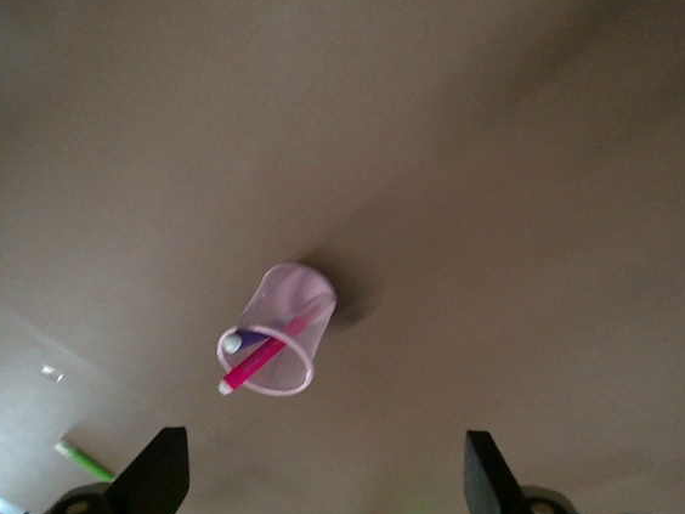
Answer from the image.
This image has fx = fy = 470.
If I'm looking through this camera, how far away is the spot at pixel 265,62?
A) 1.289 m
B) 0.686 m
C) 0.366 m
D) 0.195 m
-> C)
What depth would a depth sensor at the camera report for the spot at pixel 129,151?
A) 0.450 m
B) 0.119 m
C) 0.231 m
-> A)
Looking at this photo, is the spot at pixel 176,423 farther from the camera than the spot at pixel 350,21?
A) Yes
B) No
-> A)
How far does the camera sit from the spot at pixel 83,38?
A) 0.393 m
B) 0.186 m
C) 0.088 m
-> A)
